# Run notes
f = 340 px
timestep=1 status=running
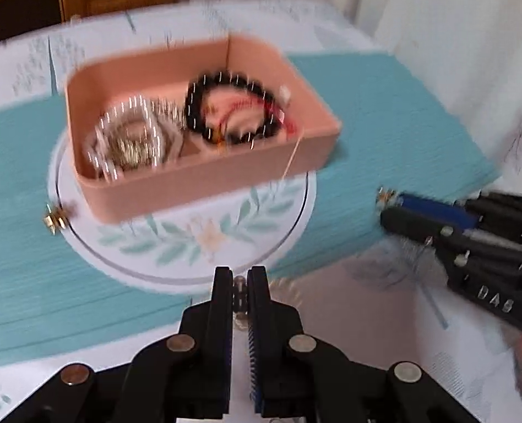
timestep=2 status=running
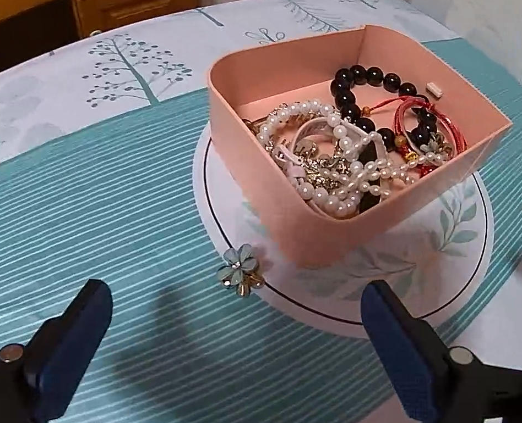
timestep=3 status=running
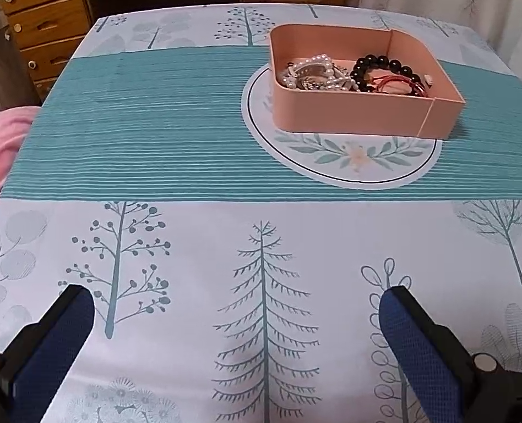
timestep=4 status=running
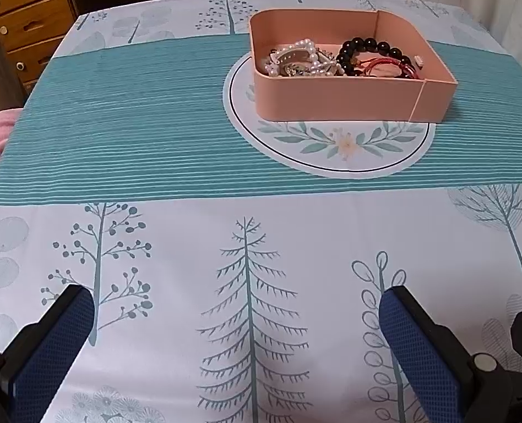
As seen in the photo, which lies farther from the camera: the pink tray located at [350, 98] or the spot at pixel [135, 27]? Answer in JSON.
{"result": "spot at pixel [135, 27]"}
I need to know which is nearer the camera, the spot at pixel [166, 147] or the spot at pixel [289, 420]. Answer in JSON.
{"result": "spot at pixel [289, 420]"}
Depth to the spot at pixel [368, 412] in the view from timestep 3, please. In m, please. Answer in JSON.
{"result_m": 0.171}
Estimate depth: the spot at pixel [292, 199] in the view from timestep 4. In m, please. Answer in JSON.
{"result_m": 0.238}
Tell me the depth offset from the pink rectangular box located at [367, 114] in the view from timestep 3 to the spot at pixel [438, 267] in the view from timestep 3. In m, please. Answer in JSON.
{"result_m": -0.050}
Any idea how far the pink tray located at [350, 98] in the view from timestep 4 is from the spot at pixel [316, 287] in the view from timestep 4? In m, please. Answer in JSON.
{"result_m": 0.153}
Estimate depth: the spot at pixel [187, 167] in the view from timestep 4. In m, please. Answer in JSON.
{"result_m": 0.253}
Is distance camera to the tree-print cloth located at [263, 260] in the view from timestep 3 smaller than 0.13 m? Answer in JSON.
{"result": false}
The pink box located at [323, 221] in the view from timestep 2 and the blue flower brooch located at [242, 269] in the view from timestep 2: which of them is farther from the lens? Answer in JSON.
{"result": "blue flower brooch"}
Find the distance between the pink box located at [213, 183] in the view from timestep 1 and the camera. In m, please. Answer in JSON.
{"result_m": 0.218}
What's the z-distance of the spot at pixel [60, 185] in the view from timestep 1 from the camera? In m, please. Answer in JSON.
{"result_m": 0.212}
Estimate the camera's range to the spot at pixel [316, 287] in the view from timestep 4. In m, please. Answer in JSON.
{"result_m": 0.205}
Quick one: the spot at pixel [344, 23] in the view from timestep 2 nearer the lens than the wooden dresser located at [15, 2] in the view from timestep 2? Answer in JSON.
{"result": true}
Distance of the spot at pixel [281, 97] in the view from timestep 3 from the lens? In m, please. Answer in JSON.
{"result_m": 0.265}
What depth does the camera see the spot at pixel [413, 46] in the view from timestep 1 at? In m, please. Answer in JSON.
{"result_m": 0.380}
